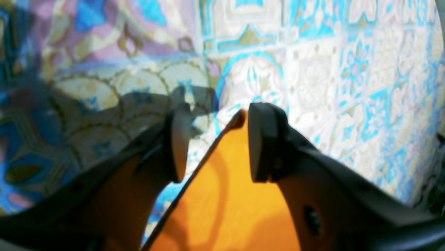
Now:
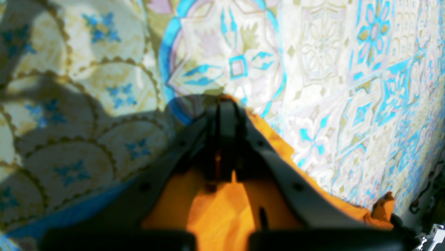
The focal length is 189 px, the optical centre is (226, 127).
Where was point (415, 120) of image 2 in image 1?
[400, 137]
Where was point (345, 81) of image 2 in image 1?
[332, 108]
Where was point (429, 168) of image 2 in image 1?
[421, 182]
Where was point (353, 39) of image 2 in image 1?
[337, 77]
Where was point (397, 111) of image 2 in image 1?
[380, 130]
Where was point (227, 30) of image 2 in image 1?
[251, 80]
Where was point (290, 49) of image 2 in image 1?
[291, 88]
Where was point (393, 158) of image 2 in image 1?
[380, 170]
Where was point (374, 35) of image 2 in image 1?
[355, 72]
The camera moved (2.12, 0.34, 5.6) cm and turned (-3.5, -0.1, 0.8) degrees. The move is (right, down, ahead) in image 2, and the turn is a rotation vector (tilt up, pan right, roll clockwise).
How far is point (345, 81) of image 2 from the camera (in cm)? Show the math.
In image 1: (332, 108)
Lens distortion: small
Corrected for the turn = (332, 108) rotated by (3.5, 0.1, -0.8) degrees = (333, 95)
Parallax in y = 95 − 81 = 14 px
Pixels from centre = 95 − 127 = -32 px
Depth = (focal length × move down − pixels from centre × move ahead) ÷ parallax = (189 × 0.34 − (-32) × 5.6) ÷ 14 = (64.26 − (-179.2)) ÷ 14 = 243.46 ÷ 14 = 17.4 cm
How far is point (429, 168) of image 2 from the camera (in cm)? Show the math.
In image 1: (421, 182)
Lens distortion: too large to triangulate
Depth ≈ 70.7 cm
